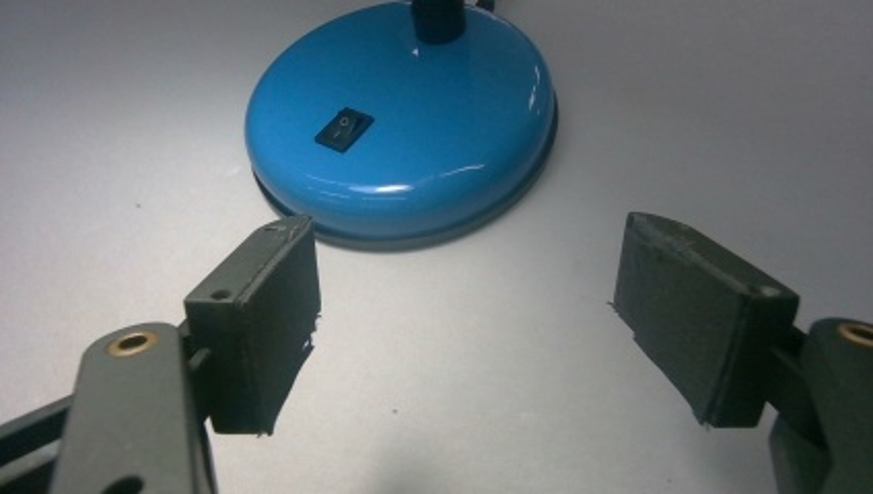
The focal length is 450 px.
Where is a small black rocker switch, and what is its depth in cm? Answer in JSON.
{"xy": [342, 128], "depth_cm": 18.2}
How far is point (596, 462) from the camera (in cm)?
13.1
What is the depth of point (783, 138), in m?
0.19
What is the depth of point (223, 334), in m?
0.07
